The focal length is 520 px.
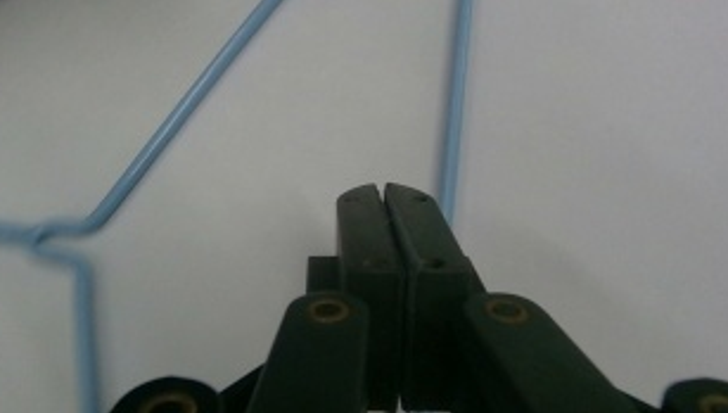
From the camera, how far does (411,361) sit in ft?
0.25

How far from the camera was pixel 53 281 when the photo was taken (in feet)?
0.47

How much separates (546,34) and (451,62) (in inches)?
1.24

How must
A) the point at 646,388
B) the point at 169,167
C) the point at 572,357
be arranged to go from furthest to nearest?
the point at 169,167 → the point at 646,388 → the point at 572,357

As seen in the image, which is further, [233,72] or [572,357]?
[233,72]

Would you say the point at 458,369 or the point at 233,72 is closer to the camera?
the point at 458,369

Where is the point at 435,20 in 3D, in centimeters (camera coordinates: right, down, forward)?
(2.3, -6.0, 16.8)

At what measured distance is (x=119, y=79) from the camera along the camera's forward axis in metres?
0.16

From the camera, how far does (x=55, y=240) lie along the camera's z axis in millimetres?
147

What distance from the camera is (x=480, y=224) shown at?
0.15 m

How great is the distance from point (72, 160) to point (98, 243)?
0.03 meters

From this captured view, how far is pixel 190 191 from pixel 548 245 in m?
0.10

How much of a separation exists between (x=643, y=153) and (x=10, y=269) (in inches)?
7.36

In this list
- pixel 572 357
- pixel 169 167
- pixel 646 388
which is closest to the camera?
pixel 572 357

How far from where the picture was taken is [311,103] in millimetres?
159

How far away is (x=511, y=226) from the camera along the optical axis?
0.477 ft

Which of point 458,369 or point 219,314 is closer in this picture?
point 458,369

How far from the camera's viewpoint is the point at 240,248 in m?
0.14

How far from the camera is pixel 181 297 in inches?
5.55

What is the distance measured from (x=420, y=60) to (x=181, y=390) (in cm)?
12.9

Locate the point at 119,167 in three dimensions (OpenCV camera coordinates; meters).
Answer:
(-0.075, -0.012, 0.154)

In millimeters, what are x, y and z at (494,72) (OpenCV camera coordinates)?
(40, -41, 161)

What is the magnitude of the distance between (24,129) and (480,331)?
16.0 centimetres
